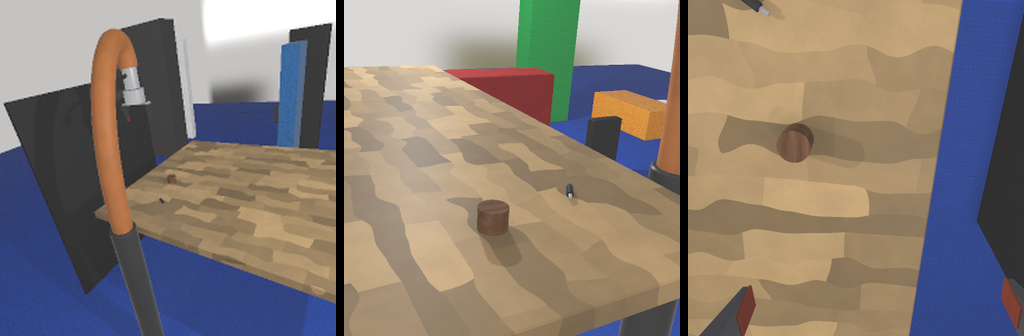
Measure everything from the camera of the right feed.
**What's the difference between how far point [942, 161] is and how far the plug at [756, 6] is from the camera? Answer in mm.**
Something like 803mm.

**What's the difference between how far point [994, 36] is and how far point [688, 140] is from the camera? Answer in mm.**
Something like 570mm.

**What's the difference between how far point [973, 142] is and how far the cylinder at [795, 143] is from the camera? Answer in mm.**
Something like 734mm.

**Give the 3D distance separating the cylinder at [795, 143] and the plug at [756, 6]. Answer in mm.**
About 144mm.

**What's the distance from my viewpoint to point [862, 150]? Answer in mm.**
About 428mm from the camera.

